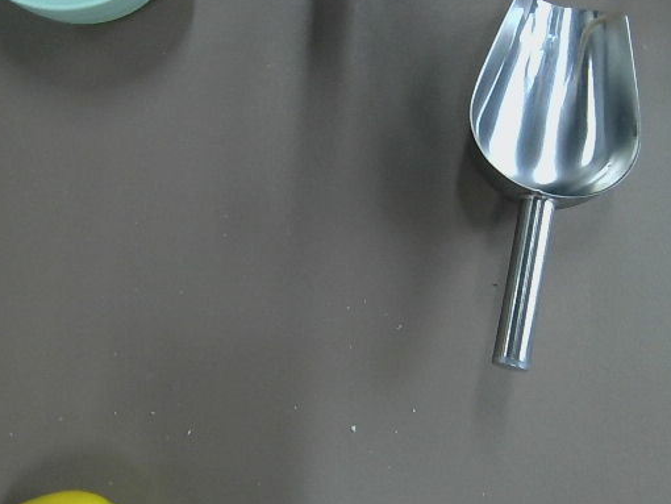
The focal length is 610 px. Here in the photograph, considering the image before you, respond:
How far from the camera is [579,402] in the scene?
36.3 cm

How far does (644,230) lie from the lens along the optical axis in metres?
0.376

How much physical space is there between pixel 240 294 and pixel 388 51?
0.595 feet

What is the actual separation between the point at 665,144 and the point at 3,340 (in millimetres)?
426

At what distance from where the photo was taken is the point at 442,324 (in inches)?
14.52

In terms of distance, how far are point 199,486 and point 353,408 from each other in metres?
0.101

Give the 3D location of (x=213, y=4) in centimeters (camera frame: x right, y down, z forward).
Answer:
(-8.0, -16.2, 39.5)

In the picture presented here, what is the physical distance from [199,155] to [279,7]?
0.112m

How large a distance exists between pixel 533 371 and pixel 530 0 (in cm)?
22.7

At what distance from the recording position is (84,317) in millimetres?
369

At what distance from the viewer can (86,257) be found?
0.374 metres

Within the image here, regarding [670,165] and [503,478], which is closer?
[503,478]

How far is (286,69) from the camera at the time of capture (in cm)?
38.9

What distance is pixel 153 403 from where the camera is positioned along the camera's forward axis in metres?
0.363

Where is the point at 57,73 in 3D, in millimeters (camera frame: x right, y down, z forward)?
(-180, -116, 389)

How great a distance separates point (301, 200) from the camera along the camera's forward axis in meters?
0.378

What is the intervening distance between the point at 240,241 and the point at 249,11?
152mm

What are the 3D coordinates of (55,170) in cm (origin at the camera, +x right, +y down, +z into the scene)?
(-17.6, -5.2, 38.0)

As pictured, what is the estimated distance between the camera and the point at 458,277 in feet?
1.222
